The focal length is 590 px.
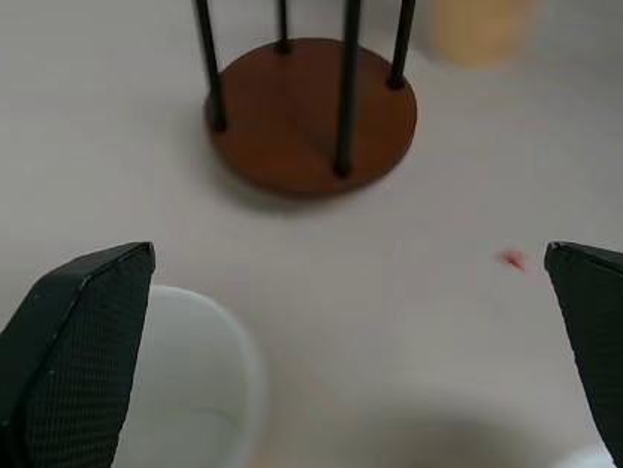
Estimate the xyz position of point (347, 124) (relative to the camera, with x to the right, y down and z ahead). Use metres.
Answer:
(0.016, -0.051, 0.273)

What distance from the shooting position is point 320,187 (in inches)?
11.16

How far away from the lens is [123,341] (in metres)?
0.087

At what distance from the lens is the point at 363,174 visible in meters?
0.287

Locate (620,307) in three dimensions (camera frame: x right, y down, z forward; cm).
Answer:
(4.3, 1.0, 8.3)

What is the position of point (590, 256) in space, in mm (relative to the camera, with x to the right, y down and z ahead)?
(43, 3, 92)

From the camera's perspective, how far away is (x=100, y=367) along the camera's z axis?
0.251 feet

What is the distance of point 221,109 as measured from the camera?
0.983 ft

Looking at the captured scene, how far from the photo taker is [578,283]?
0.095 metres

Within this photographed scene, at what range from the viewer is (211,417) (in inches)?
9.59

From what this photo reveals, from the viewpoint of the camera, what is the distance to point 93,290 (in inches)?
2.98

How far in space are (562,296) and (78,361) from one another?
7.8cm

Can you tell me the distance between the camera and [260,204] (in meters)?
0.310
